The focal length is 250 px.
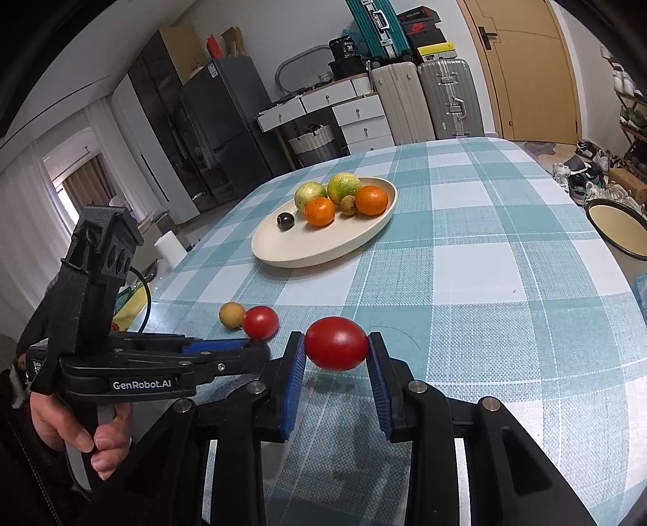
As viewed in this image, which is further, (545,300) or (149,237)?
(149,237)

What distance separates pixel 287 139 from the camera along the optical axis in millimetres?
1991

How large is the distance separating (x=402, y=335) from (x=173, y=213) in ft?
12.304

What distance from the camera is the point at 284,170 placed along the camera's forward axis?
7.010 ft

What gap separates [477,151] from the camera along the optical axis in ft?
1.285

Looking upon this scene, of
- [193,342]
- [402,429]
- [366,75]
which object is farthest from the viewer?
[366,75]

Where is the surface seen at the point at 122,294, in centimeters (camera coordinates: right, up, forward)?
(-63.1, -4.3, 53.5)

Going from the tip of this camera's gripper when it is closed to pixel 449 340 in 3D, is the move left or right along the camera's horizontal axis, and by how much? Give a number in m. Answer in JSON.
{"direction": "right", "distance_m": 0.075}

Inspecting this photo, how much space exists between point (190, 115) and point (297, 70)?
3.815ft

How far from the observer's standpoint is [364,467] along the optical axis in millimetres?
109

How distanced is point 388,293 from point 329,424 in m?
0.114

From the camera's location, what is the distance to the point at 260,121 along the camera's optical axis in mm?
1750

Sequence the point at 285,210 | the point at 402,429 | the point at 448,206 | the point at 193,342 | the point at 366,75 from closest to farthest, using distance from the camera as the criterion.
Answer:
the point at 402,429, the point at 193,342, the point at 448,206, the point at 285,210, the point at 366,75

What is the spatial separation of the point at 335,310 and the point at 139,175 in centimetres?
384.3

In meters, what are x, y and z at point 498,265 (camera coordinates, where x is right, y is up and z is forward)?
(0.143, 0.013, 0.183)

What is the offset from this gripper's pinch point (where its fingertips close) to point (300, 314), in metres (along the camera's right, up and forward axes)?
(-0.032, 0.005, 0.093)

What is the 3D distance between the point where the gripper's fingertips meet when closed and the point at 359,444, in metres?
0.060

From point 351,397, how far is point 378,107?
190.4cm

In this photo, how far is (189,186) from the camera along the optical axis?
2.622 m

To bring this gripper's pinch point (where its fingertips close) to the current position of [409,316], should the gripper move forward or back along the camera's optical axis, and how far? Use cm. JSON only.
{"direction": "forward", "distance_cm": 4.9}

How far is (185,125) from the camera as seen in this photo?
200.1cm

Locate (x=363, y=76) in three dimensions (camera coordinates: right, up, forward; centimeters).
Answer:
(20.3, 146.2, 132.9)

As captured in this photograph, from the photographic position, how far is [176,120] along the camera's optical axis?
77.38 inches

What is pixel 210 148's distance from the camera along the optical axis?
2107 mm

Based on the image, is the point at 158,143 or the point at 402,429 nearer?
the point at 402,429

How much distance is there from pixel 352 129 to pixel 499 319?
1926 mm

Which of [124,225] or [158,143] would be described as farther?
[158,143]
